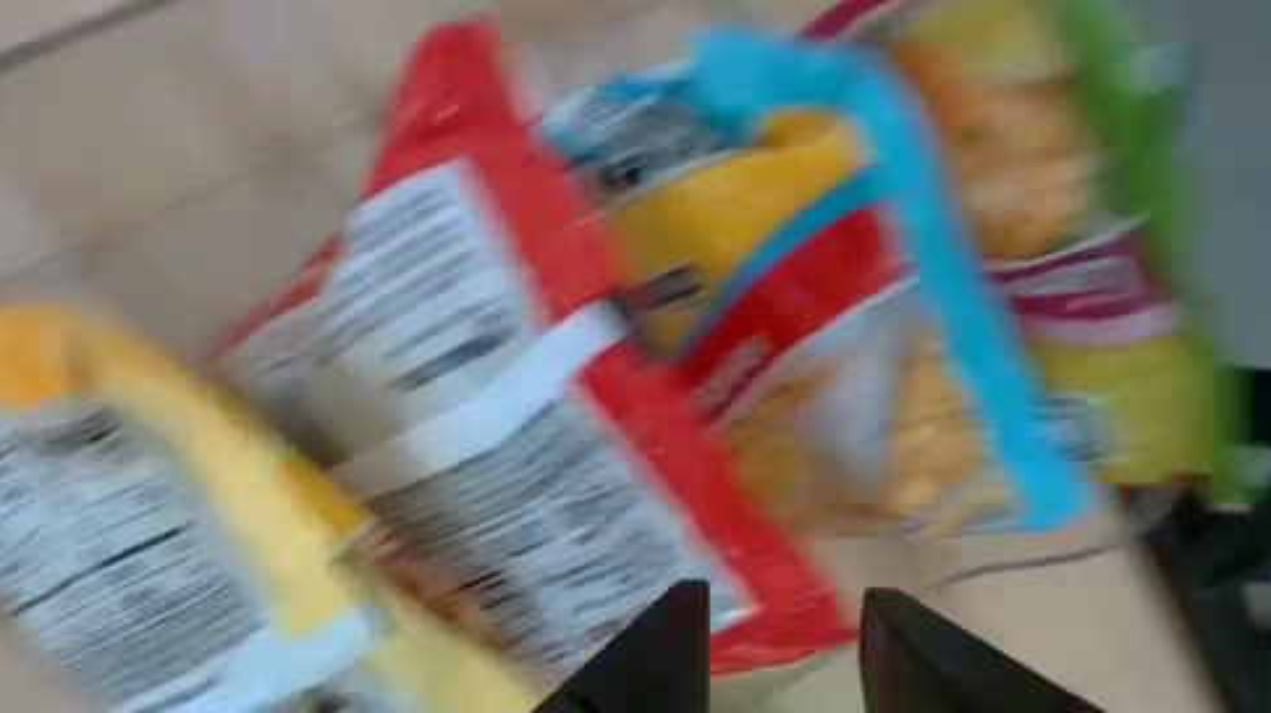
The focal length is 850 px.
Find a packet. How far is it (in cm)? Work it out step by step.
Pixel: (166, 546)
Endpoints: (70, 676), (300, 459)
Apparent size = √((300 − 70)² + (676 − 459)²) = 316 px
Actual size ≈ 4.9 cm
Depth = focal length × actual size / apparent size = 850 × 4.9 / 316 = 13.2 cm
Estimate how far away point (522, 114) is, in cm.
13.6
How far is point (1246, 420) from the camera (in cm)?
33.8
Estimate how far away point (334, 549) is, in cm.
13.2
